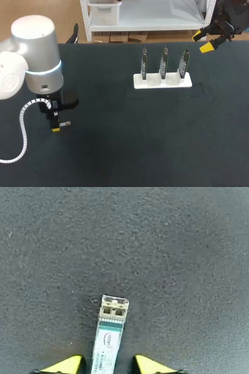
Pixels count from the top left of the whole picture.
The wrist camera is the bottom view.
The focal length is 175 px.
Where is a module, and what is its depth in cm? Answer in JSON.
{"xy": [107, 337], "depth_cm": 8.8}
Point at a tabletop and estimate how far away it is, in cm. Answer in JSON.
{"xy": [83, 204], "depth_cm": 9.1}
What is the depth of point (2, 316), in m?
0.092
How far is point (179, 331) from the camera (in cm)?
10.1
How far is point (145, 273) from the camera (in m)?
0.096
